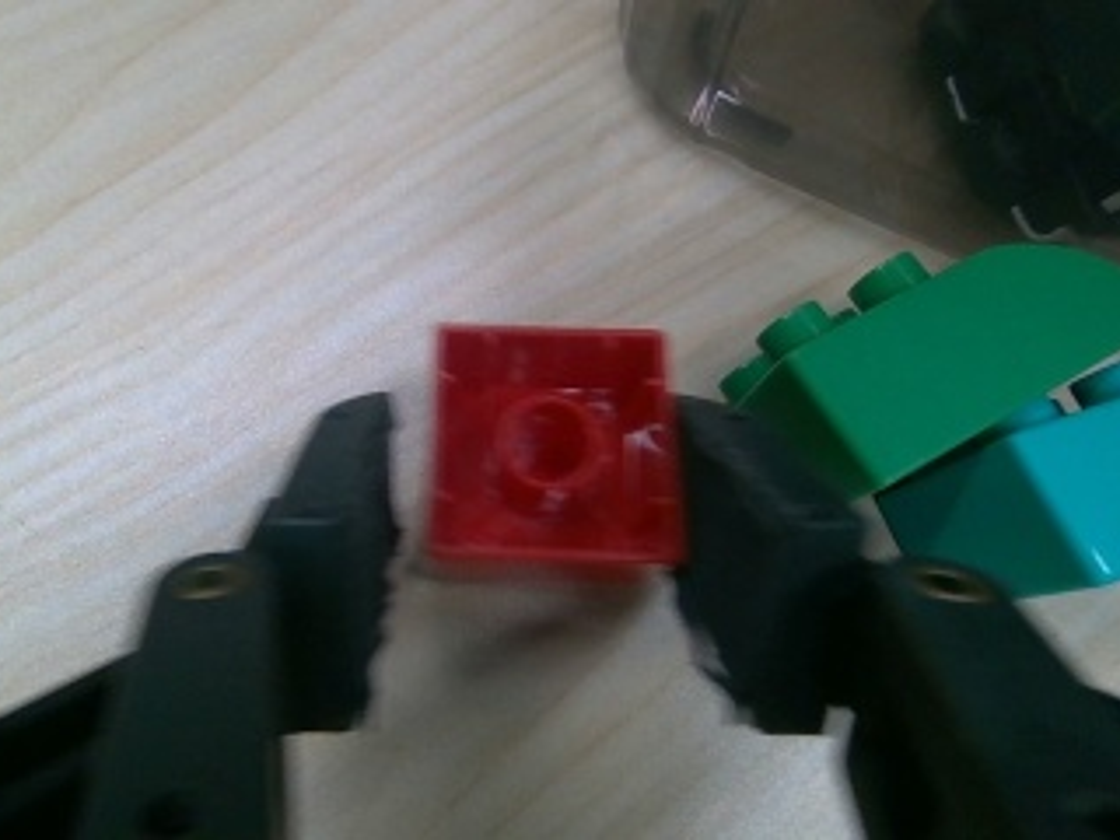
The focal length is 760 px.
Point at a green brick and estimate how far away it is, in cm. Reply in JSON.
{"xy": [880, 379], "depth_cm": 9.2}
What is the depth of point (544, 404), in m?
0.090
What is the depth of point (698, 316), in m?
0.130
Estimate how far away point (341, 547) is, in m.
0.073
